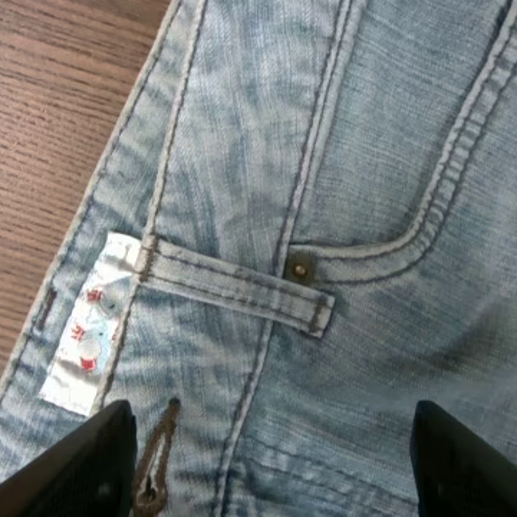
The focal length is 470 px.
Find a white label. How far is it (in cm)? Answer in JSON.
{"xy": [86, 345], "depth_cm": 13.9}
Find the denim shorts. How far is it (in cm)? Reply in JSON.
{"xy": [415, 181], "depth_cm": 15.4}
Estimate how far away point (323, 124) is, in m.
0.14
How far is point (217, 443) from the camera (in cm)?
14.2
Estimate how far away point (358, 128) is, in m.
0.15
